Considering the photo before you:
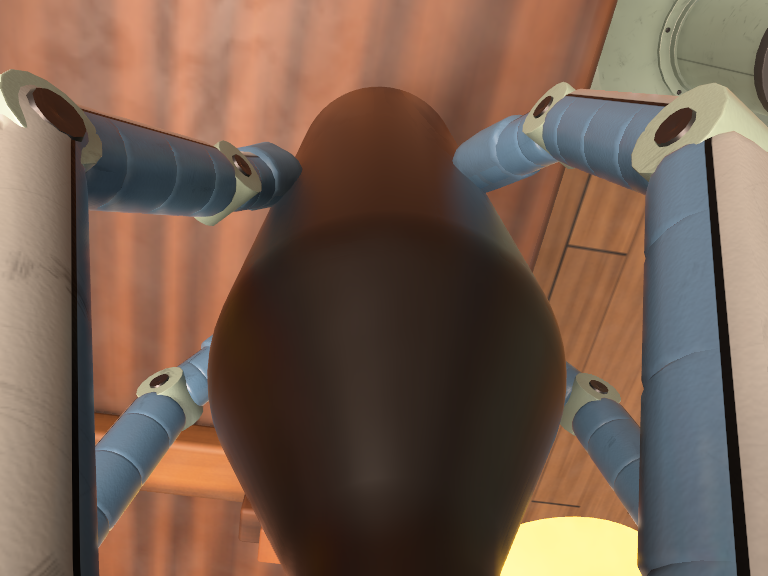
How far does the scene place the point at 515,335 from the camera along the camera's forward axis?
0.305ft

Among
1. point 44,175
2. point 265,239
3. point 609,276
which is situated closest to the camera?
point 44,175

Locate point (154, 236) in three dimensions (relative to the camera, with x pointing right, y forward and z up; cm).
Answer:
(-13.9, 35.6, 3.1)

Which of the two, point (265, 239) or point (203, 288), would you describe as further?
point (203, 288)

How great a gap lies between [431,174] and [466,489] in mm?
75

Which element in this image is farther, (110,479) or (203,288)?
(203,288)

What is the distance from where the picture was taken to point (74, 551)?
0.04m

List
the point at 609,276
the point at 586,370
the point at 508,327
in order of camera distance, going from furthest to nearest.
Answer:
the point at 586,370 > the point at 609,276 > the point at 508,327

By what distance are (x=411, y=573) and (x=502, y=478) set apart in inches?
0.87

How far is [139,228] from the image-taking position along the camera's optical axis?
0.35 meters

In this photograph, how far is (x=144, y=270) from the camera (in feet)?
1.20

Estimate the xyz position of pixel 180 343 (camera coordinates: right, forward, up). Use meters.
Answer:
(-0.135, 0.390, -0.037)

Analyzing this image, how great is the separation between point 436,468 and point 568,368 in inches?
3.70

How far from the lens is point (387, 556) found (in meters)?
0.07

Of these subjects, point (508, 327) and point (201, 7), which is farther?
point (201, 7)

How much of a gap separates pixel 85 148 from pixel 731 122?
7.8 centimetres

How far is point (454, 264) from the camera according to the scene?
9.4cm

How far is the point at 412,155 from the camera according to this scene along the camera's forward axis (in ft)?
0.47

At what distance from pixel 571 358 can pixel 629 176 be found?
1.41 metres

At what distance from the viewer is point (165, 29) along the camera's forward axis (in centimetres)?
30.4

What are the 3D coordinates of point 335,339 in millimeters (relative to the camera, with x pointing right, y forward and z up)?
(-7, 86, -8)

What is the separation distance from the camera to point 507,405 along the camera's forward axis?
0.09 m

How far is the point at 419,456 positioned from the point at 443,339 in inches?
0.71
